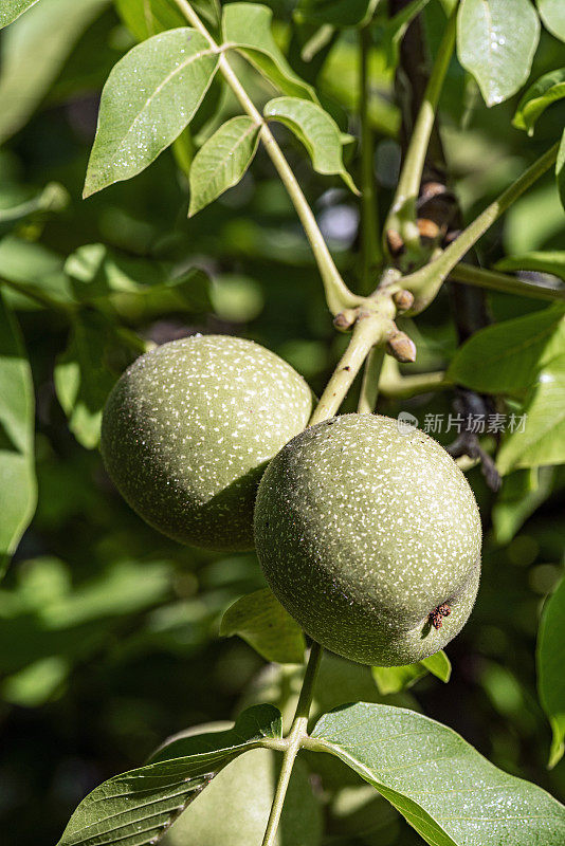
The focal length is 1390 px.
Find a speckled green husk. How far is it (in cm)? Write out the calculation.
Location: (369, 537)
Edges: (316, 425), (422, 658)
Apparent span = √((422 - 316)² + (658 - 425)²) = 256 px
Physical span ≈ 4.8 cm
Depth = focal length · physical span / apparent span = 1390 · 4.8 / 256 = 26.1 cm
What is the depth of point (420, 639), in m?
0.27
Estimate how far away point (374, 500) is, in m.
0.26
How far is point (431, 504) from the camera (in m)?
0.26
